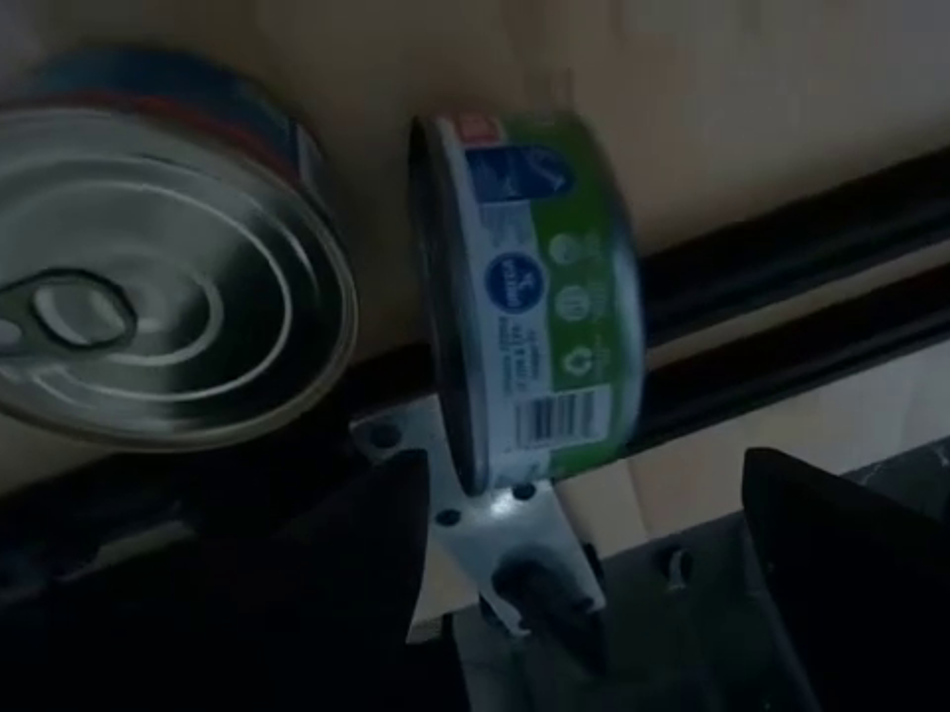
In the image from the wrist camera, what shift lines the gripper up on the gold-lidded pull-tab tin at pixel column 115, row 277? (in millimetres) Just the number. Count left and down as positive.
[89, -28]
State whether the green-labelled round tin at pixel column 523, row 297 appears left or right of the gripper.
left
Check the wrist cam and decide if the hand goes up or down to aim at the green-labelled round tin at pixel column 523, row 297.
up
What's the distance from my viewpoint to the green-labelled round tin at pixel column 523, row 297? (in millimetres) Just the number.
108
